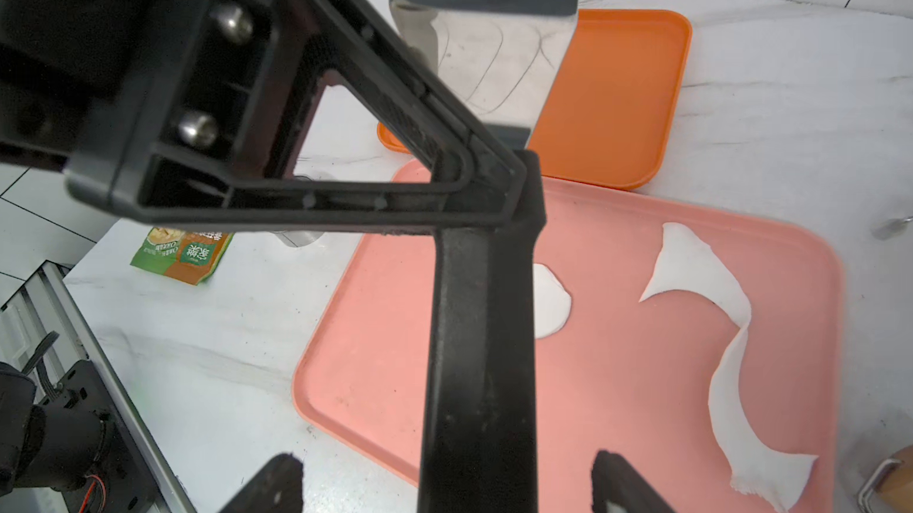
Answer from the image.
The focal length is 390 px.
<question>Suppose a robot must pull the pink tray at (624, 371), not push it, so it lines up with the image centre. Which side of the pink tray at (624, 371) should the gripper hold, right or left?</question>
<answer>left</answer>
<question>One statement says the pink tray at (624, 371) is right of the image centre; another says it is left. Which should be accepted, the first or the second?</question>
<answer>the first</answer>
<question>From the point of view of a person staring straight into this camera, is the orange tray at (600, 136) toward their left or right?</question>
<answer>left</answer>
